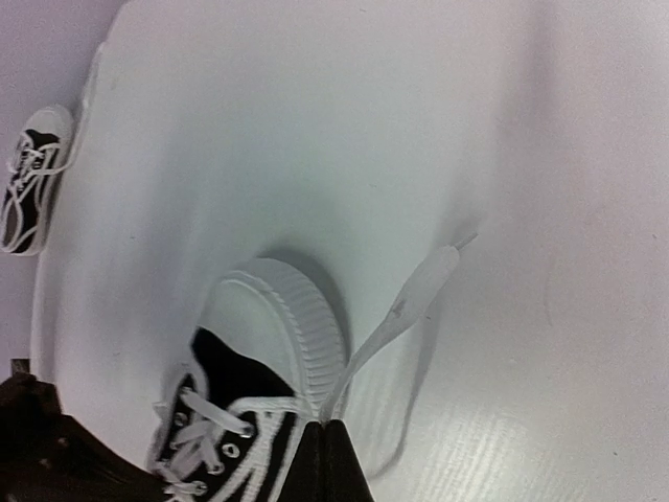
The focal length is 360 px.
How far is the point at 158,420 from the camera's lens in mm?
271

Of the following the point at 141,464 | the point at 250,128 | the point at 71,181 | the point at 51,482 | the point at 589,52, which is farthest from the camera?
the point at 71,181

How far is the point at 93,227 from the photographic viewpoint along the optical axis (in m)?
0.368

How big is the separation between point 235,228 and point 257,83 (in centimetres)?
11.4

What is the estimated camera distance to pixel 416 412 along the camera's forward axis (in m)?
0.168

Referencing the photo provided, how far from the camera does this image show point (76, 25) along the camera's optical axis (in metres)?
0.456

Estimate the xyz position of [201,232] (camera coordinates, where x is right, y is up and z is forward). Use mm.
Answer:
(-95, 14, 261)

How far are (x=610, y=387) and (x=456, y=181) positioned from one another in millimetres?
128

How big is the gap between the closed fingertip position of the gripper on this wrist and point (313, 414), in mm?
77

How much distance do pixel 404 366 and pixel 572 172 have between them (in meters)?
0.128

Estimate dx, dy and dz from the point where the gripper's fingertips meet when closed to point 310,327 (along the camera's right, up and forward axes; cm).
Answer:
(-1.0, 1.4, 7.8)

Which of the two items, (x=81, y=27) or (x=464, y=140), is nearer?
(x=464, y=140)

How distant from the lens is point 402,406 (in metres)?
0.172

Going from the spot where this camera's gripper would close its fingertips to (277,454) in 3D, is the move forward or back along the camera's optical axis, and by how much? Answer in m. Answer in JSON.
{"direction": "forward", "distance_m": 0.066}

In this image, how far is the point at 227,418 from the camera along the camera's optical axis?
0.545 ft

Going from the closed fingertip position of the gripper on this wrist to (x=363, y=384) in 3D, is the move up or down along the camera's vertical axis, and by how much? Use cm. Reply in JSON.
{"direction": "down", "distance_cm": 1.9}

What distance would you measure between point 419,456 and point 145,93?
425 millimetres

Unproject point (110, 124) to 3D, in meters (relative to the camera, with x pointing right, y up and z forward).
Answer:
(-0.279, 0.163, 0.387)

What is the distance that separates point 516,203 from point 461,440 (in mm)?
120

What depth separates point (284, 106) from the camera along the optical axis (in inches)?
9.27

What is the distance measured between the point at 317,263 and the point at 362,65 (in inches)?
5.04

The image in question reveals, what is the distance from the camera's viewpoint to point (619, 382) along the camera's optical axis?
121 mm

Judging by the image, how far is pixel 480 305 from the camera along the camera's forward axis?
6.31 inches

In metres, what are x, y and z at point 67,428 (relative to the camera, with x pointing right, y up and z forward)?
(-0.153, -0.104, 0.157)

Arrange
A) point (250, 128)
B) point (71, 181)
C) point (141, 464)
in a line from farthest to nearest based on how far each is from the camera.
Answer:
point (71, 181) → point (141, 464) → point (250, 128)

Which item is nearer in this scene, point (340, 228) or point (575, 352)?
point (575, 352)
